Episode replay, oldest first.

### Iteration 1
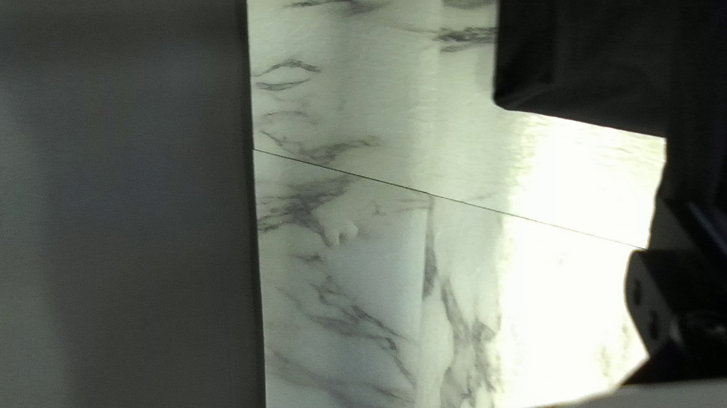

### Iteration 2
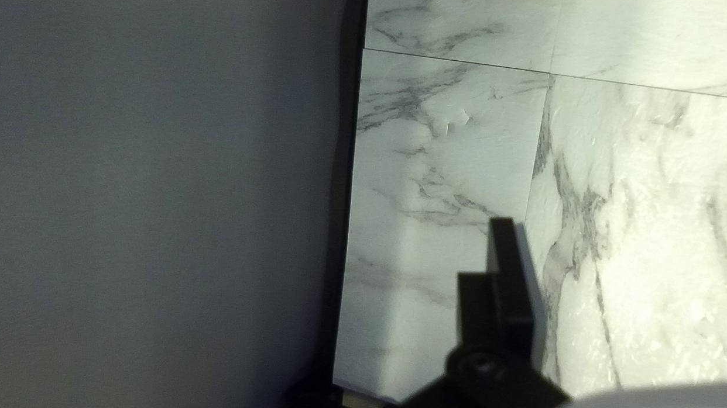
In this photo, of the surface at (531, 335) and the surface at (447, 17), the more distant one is the surface at (447, 17).
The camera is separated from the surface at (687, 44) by 0.414 metres.
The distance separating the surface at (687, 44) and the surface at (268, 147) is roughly 0.307 metres.
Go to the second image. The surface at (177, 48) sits 0.402 metres from the camera.
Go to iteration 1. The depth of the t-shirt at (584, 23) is 0.311 metres.
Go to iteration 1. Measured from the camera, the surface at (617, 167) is 0.334 metres away.
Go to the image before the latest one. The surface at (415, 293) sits 0.442 metres from the camera.
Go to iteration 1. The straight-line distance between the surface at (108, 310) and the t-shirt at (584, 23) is 0.366 metres.
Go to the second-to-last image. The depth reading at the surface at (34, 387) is 0.436 metres.
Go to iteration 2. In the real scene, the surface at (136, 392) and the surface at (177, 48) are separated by 0.224 metres, point to point.
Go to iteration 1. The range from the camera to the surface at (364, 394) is 0.501 metres.
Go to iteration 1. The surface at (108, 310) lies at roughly 0.465 metres from the camera.
